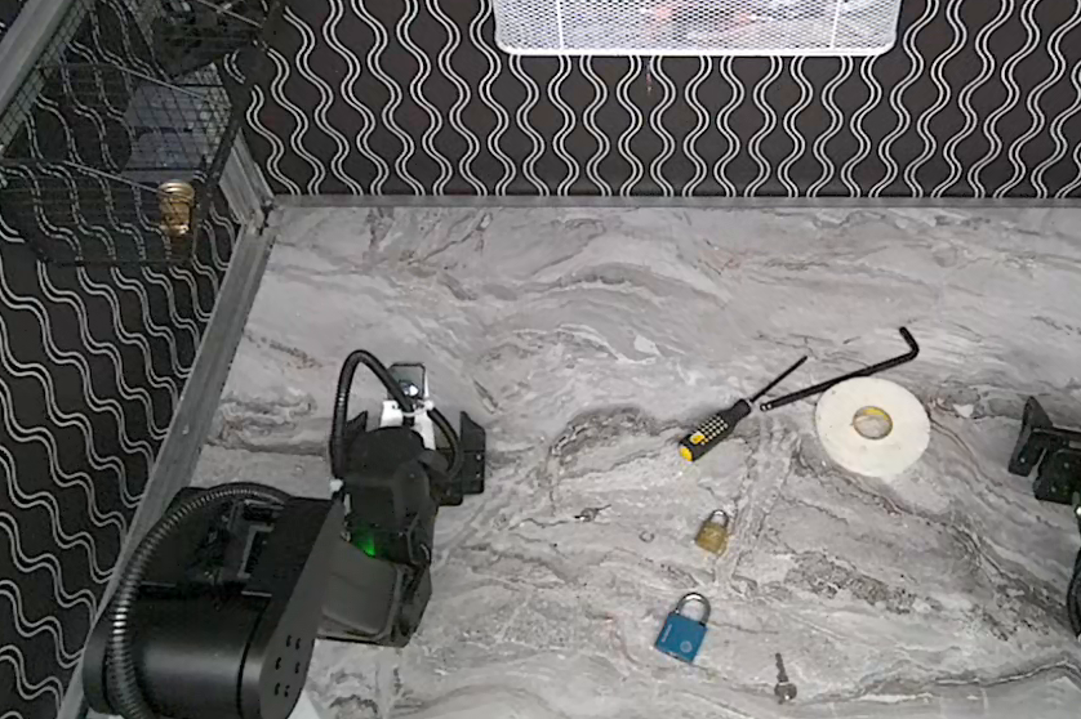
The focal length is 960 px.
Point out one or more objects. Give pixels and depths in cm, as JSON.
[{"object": "black hex key", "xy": [904, 334], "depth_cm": 109.6}]
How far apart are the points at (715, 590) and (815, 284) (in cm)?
40.5
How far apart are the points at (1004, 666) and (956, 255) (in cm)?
49.3
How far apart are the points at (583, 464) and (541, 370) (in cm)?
12.9
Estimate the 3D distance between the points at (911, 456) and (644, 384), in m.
0.29
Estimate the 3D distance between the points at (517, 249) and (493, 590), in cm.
43.2
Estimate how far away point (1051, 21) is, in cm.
106.2
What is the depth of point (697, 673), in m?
0.86
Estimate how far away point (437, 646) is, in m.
0.88
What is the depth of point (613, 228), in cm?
119.4
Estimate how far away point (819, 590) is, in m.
0.91
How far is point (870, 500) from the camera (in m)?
0.97
